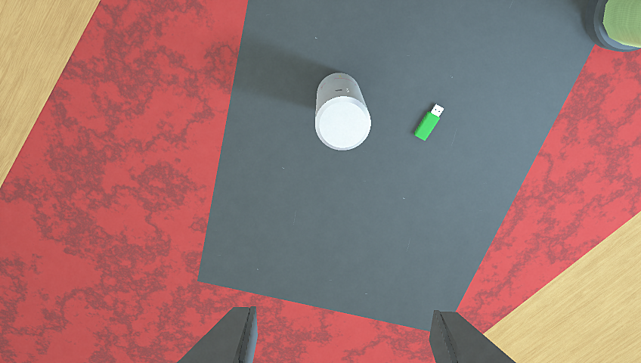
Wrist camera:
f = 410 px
Question: how far do I still have to push forward to be even with the plug
In mm, please. Tell me briefly.
Answer: 389 millimetres.

Question: Could you work out how far sideways the hand must move to line up with the plug in mm? Tell me briefly.
Answer: 125 millimetres right, approximately.

Question: Approach-axis distance from fingertips to the can, please. In mm, please. Tell me briefly.
Answer: 263 millimetres.

Question: Please say if point <178, 109> is on the left or right of the tool. Tell me briefly.
Answer: My answer: left.

Question: Determine whether point <366, 227> is positioned to the right of the gripper in the frame.
Answer: yes

Question: wrist view, how much up or down to line the jaws with point <471, 1> in mm? Tell me briefly.
Answer: Looks like 98 millimetres up.

